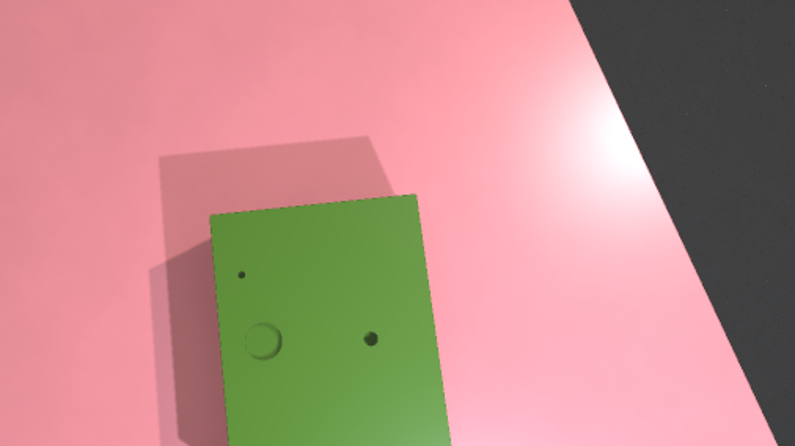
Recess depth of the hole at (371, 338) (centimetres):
1
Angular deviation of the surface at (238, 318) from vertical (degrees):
90
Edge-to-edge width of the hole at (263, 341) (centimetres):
3
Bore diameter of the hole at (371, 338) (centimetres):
1
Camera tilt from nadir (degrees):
13
